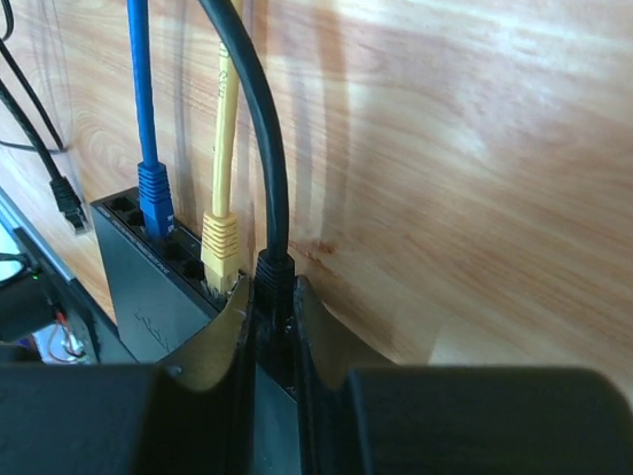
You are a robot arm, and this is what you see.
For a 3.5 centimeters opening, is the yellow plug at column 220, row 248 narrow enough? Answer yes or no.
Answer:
Yes.
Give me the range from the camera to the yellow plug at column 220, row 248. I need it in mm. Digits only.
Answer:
158
